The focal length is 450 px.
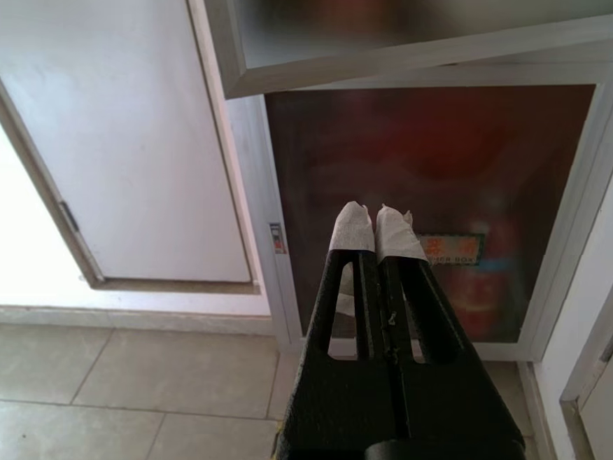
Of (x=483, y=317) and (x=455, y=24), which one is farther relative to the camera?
(x=483, y=317)

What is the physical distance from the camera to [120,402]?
1386 mm

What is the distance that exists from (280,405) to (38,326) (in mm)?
955

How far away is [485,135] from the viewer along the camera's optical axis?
0.801m

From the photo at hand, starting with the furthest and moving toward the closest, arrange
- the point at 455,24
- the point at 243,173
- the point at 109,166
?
the point at 109,166 > the point at 243,173 > the point at 455,24

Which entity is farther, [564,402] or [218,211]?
[218,211]

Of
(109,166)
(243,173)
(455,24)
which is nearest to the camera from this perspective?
(455,24)

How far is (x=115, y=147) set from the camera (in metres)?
1.199

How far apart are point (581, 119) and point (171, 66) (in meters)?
0.843

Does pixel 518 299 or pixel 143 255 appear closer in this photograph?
pixel 518 299

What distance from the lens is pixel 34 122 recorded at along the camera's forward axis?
1.192 meters

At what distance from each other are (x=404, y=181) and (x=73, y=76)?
80.8 centimetres

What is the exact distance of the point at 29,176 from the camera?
4.140ft

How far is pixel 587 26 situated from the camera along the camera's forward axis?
634 millimetres

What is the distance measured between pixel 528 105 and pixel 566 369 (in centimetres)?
60.4

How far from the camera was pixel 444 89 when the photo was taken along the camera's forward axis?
30.01 inches

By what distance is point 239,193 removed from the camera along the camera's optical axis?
4.036 feet

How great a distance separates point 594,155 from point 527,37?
28.4 centimetres

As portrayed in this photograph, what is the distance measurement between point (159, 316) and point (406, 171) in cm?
104.4

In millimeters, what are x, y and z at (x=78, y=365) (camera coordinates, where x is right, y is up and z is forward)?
(-738, -441, 1509)

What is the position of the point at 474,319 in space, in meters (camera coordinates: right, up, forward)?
(0.416, -0.221, 1.096)

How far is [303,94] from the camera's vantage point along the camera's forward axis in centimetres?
80.7

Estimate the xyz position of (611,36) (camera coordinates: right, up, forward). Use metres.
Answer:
(0.451, 0.285, 0.646)
